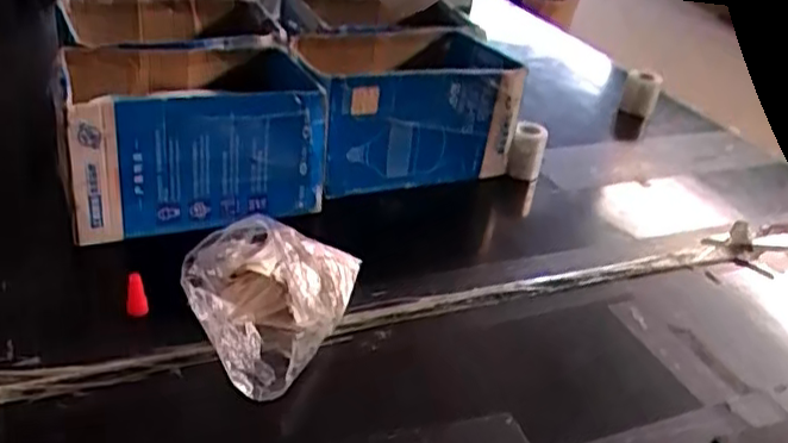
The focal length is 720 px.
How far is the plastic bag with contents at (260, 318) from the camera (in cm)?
66.8
